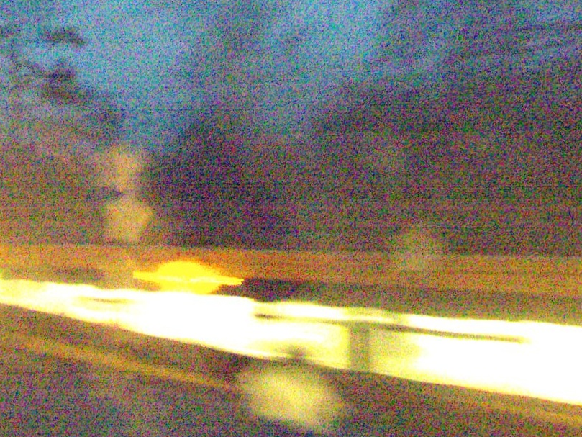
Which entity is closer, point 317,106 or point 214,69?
point 214,69

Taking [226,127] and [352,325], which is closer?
[352,325]

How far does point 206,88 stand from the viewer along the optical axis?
31886 mm

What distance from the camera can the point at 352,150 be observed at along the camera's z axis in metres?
53.7

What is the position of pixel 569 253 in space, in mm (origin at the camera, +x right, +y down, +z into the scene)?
(3802, 460, 10781)

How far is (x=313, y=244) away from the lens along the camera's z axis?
12.8 metres

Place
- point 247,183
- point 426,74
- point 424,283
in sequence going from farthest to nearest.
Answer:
point 426,74 → point 247,183 → point 424,283

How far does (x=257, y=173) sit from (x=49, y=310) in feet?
45.3

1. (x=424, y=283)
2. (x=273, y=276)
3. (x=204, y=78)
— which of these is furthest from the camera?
(x=204, y=78)

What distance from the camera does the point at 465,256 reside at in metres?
11.6

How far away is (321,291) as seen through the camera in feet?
41.7

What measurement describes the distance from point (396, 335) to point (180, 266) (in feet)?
15.3

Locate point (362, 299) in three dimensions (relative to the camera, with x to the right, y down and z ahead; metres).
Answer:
(1.13, 1.31, 12.27)

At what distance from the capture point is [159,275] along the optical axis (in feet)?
48.1

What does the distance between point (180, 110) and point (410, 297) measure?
64.6ft

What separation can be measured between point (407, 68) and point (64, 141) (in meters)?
19.2

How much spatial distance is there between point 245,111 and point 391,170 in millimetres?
9396

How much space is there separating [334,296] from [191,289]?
315cm

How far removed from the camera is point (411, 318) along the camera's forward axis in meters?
11.9

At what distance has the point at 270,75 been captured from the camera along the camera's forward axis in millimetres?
34263

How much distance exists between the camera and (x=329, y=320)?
12.5 meters

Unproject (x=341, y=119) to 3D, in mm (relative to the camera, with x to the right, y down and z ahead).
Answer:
(3923, -7883, 59752)
